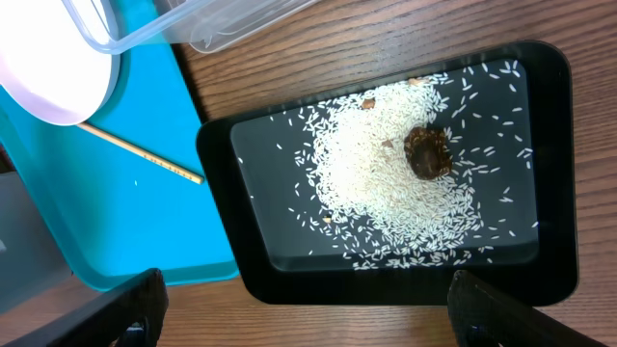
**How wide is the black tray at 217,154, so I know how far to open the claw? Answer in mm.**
about 194 mm

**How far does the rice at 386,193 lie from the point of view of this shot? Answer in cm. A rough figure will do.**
about 27 cm

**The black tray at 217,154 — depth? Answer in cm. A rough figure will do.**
about 29 cm

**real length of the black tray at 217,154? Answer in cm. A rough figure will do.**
about 27 cm

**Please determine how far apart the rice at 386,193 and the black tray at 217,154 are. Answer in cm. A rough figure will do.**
about 16 cm

